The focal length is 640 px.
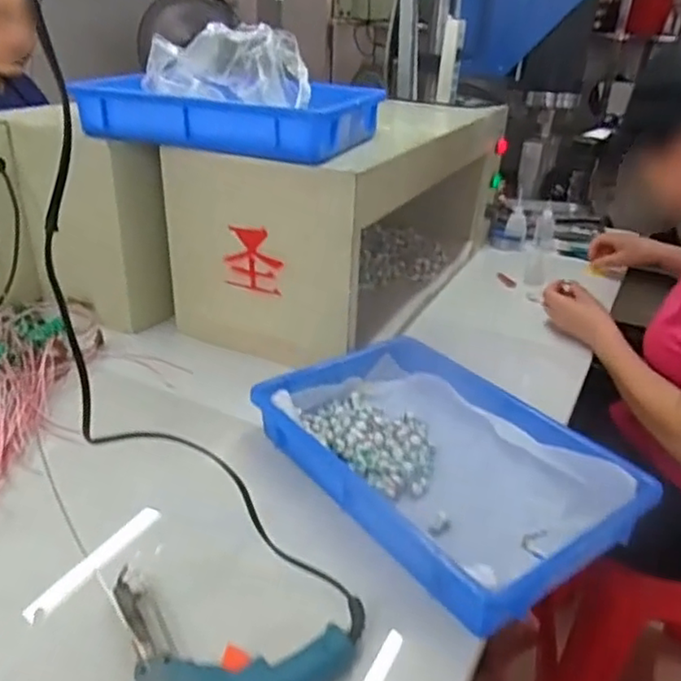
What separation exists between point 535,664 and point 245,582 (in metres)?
0.891

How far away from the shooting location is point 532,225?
135.1 cm

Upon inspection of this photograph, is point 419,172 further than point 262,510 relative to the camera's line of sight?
Yes

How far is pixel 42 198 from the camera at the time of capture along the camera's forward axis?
97.8 cm

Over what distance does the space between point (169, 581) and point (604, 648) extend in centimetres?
78.1

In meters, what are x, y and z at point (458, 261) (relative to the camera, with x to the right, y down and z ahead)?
(0.223, -0.149, 1.204)

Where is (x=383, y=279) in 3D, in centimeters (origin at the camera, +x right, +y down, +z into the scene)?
(7.5, -10.6, 110.5)

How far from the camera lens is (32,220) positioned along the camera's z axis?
957 millimetres

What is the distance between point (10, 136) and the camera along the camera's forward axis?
0.906 metres

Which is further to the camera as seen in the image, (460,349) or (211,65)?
(460,349)

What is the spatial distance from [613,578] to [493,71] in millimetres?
1168

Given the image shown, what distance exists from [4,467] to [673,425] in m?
0.791

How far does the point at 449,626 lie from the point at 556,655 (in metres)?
0.771

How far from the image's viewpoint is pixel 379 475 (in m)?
0.660

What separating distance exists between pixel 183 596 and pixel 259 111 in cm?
51.4

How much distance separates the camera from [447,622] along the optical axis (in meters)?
0.513

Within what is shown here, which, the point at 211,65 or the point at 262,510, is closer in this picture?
the point at 262,510

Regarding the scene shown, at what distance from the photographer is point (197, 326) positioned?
95.1 centimetres

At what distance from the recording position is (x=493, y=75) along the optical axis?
1.554 metres

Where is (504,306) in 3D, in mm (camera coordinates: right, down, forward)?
(293, -61, 1135)

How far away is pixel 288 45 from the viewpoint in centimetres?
89.9

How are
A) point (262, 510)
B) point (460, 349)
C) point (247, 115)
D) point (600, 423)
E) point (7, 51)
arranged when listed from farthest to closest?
point (7, 51)
point (460, 349)
point (600, 423)
point (247, 115)
point (262, 510)

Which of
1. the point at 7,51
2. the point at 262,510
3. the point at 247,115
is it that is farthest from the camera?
the point at 7,51
